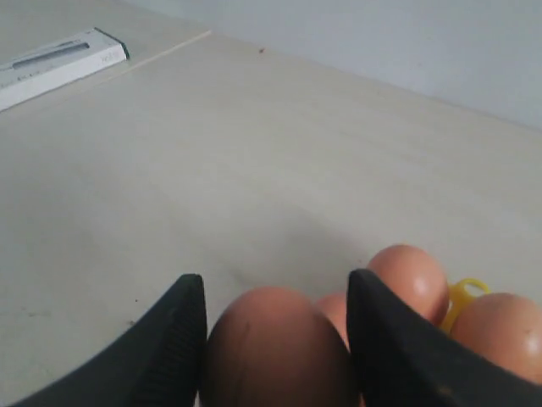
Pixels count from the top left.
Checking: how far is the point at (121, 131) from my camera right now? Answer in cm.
46.2 centimetres.
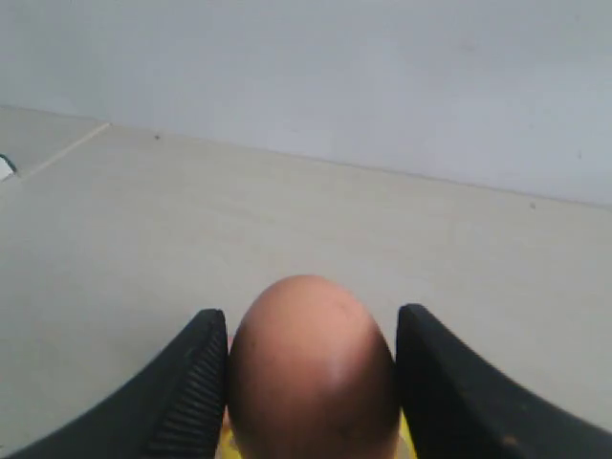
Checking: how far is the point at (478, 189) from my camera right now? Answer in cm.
38.8 centimetres.
